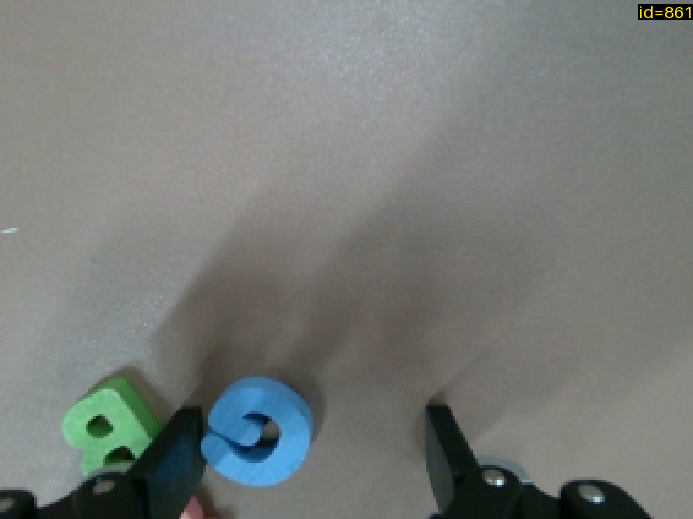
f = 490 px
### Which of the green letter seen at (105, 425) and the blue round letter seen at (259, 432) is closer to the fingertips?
blue round letter

